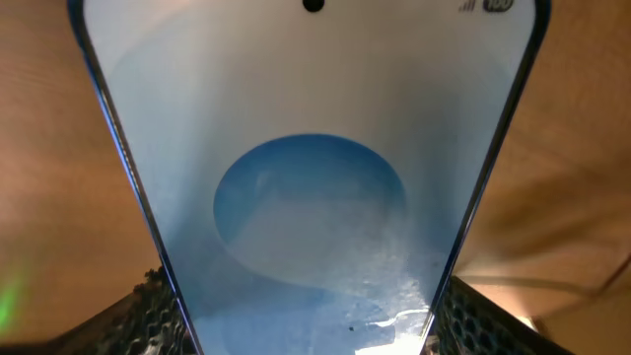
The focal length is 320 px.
By my estimate, point (169,225) is 7.4 cm from the camera.
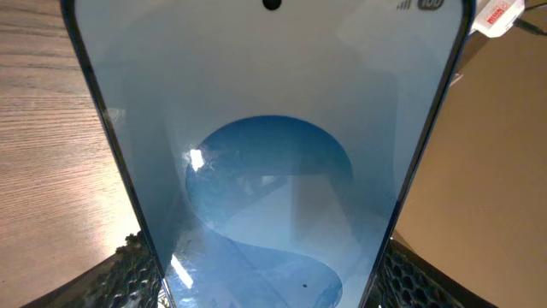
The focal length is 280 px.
By my estimate, point (309,175) is 7.2 cm from the camera.
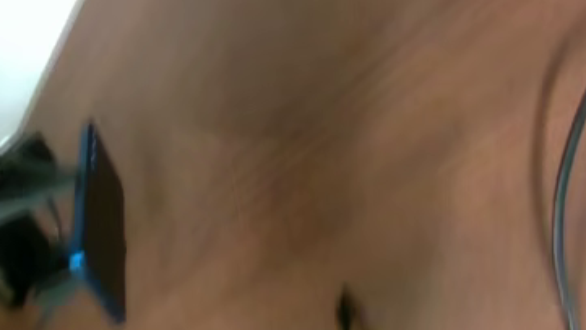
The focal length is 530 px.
By my estimate, point (327,264) is 36.5 cm from the camera.
